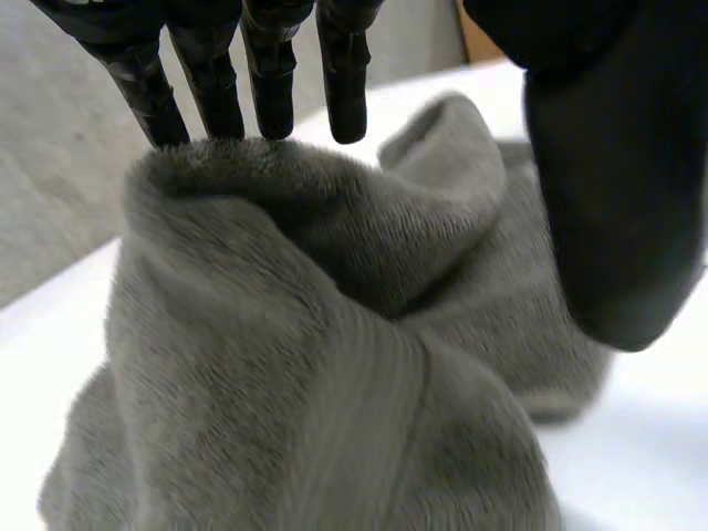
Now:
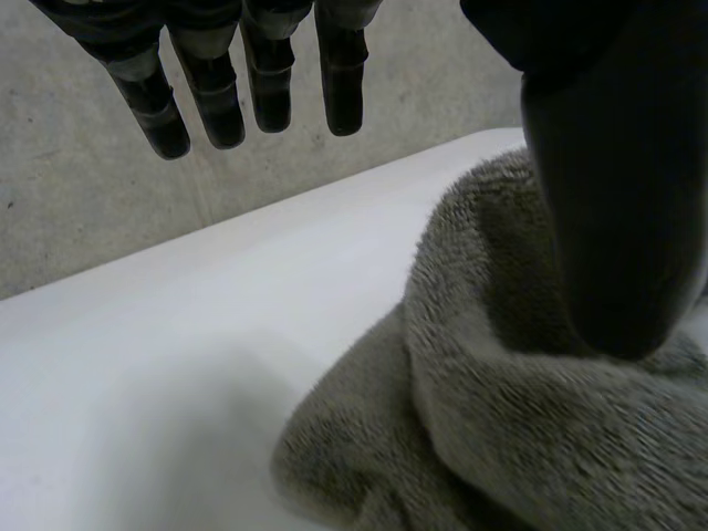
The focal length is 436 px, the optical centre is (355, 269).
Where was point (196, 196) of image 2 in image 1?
[60, 235]
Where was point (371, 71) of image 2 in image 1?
hidden
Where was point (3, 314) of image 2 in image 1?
out of view
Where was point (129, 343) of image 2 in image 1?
[0, 391]
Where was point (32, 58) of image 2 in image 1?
out of view
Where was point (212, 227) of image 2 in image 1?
[85, 259]
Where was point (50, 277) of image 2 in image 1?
out of view
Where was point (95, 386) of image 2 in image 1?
out of view
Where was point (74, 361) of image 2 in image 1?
out of view
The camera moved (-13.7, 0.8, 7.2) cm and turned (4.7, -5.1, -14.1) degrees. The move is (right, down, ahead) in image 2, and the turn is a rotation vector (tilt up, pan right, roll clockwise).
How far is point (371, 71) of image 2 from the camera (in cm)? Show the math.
Same point in image 1: hidden, so can't triangulate
Depth by eye ~ 74.3 cm
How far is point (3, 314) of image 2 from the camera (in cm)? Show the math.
Same point in image 1: out of view, so can't triangulate
Depth by eye ~ 46.3 cm
